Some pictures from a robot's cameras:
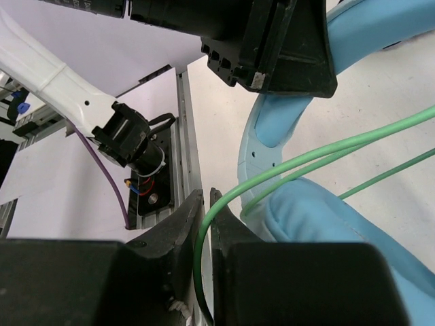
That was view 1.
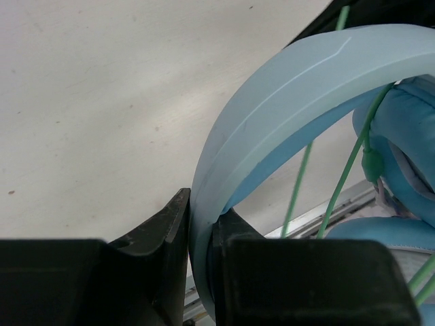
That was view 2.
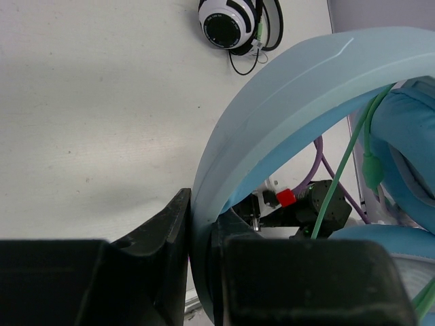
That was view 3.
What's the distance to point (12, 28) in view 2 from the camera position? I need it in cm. I'd estimate 33.2 cm.
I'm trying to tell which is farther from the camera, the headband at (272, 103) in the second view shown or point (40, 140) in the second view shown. Looks like point (40, 140) in the second view shown.
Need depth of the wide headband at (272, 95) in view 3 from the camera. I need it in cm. Around 9.4 cm.
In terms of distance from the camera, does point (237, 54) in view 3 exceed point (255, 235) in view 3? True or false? True.
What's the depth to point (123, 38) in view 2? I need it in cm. Somewhere near 35.4 cm.
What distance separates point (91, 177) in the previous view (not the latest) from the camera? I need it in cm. 35.0 cm from the camera.
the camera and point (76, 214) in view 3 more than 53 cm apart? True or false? False.
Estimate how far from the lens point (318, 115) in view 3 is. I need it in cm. It's roughly 8.6 cm from the lens.
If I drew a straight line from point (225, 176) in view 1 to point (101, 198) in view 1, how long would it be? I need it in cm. Roughly 28.4 cm in a straight line.
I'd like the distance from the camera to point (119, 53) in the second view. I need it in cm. Maybe 35.3 cm.
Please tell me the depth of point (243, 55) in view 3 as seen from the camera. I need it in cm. 52.4 cm or so.
